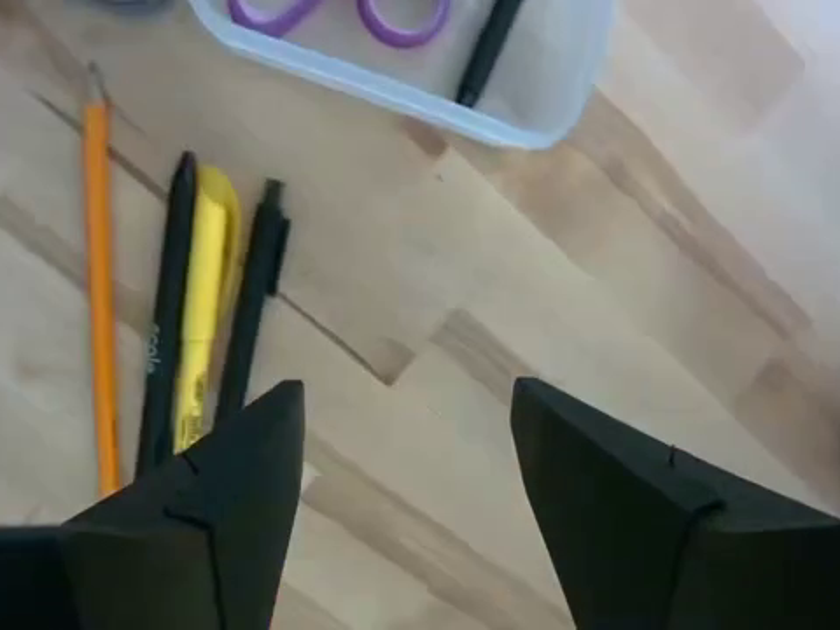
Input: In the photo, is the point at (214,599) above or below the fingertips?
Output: Below.
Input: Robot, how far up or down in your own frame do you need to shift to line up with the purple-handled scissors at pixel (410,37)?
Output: Up 7.7 centimetres.
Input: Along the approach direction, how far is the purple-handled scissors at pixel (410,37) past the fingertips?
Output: 13.0 centimetres.
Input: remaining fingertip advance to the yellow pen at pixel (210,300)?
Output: 10.0 centimetres.
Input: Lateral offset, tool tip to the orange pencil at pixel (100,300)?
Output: Left 10.8 centimetres.
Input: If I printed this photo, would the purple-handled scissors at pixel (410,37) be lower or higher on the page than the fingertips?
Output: Higher.
